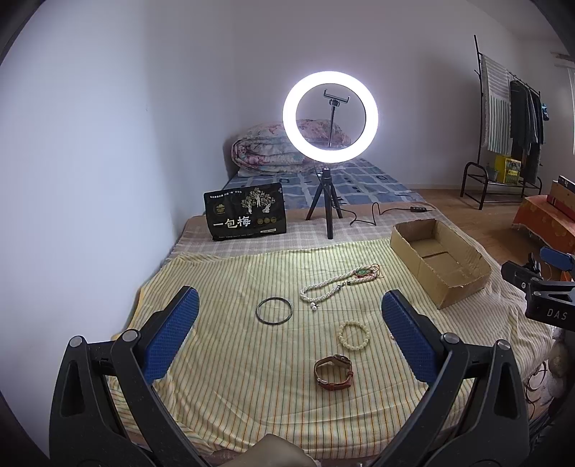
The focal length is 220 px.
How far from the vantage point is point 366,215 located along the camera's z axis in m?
0.745

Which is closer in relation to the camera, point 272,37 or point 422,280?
point 422,280

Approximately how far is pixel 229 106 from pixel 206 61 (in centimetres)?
49.1

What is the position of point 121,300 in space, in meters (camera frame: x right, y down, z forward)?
(-0.366, 0.161, 0.363)

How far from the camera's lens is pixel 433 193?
1.798 meters

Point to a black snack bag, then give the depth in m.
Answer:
(246, 212), 0.646 m

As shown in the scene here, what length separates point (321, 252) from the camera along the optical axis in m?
0.570

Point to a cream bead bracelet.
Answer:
(354,335)

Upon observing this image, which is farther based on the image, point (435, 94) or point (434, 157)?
point (434, 157)

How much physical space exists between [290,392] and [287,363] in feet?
0.175

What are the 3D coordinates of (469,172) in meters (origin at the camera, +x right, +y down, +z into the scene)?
(1.842, -0.550, 1.650)

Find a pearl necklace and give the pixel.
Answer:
(323, 289)

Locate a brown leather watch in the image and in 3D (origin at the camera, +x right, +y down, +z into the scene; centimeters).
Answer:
(333, 372), at (7.1, 22.7, 28.6)

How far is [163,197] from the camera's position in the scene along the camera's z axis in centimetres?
59.8

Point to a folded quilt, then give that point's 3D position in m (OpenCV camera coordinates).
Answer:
(270, 151), at (-0.112, -0.461, 1.297)

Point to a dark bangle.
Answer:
[274, 311]

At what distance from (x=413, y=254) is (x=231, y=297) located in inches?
16.14

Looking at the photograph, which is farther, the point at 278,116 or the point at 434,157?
the point at 434,157

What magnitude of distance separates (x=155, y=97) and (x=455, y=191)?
2569mm

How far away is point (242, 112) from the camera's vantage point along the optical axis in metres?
1.593

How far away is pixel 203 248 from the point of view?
0.622m

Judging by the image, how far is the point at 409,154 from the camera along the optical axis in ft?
5.816

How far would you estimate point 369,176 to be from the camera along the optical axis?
4.175ft
